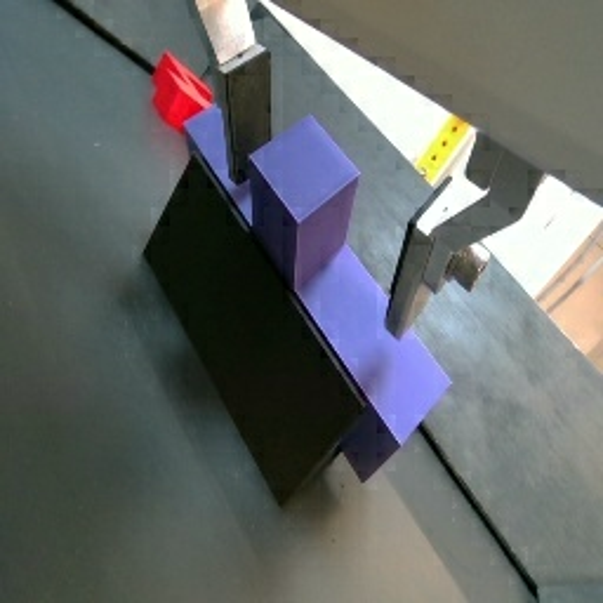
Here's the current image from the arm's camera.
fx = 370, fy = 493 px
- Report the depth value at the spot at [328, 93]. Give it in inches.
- It's roughly 20.5 inches from the lens.
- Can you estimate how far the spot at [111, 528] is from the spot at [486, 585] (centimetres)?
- Roughly 25.4 centimetres in a straight line.
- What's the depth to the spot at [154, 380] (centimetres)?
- Its depth is about 14.4 centimetres.
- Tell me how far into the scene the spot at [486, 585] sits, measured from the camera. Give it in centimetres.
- Roughly 24.8 centimetres from the viewpoint.
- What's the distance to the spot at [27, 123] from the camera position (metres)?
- 0.188 metres or so.
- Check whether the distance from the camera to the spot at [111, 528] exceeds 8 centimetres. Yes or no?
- Yes.
